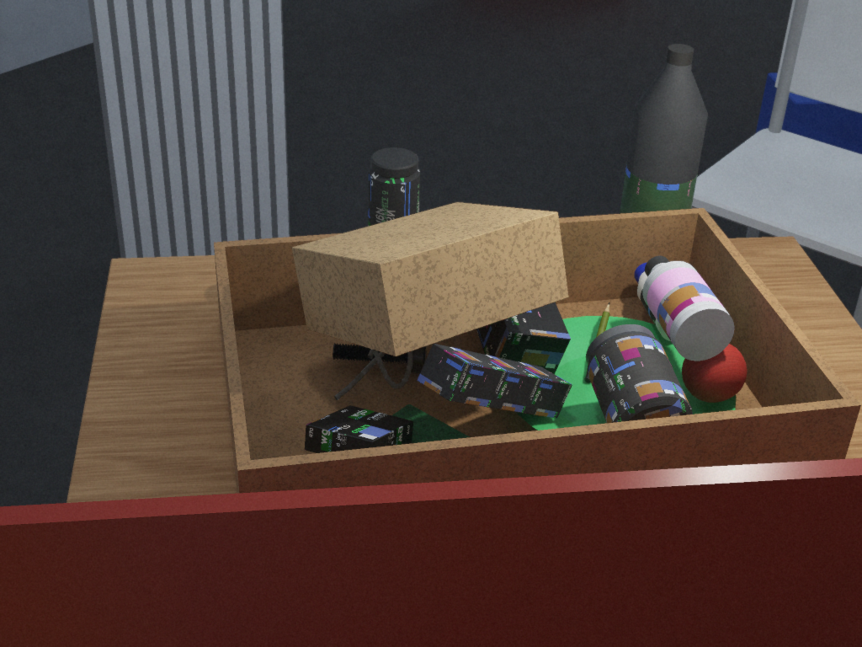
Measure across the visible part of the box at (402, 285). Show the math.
Physical size ≈ 28.2 cm
Edge pixels: (304, 312), (561, 242)
Size in the image = √((561 - 304)² + (312 - 242)²) = 266 px
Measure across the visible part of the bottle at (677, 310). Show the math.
Physical size ≈ 6.5 cm
Edge pixels: (659, 323), (710, 289)
Size in the image = √((710 - 659)² + (323 - 289)²) = 61 px
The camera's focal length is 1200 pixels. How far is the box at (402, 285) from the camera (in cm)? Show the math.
Depth = focal length × physical size / size in the image = 1200 × 28.2 / 266 = 127.2 cm
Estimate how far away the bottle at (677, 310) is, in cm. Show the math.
Depth = focal length × physical size / size in the image = 1200 × 6.5 / 61 = 127.9 cm
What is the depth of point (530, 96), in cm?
393.0
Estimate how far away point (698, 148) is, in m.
1.454
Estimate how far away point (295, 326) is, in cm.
145.2
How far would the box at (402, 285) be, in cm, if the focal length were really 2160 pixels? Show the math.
Depth = focal length × physical size / size in the image = 2160 × 28.2 / 266 = 229.0 cm
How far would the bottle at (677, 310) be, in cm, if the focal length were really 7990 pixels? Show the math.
Depth = focal length × physical size / size in the image = 7990 × 6.5 / 61 = 851.4 cm
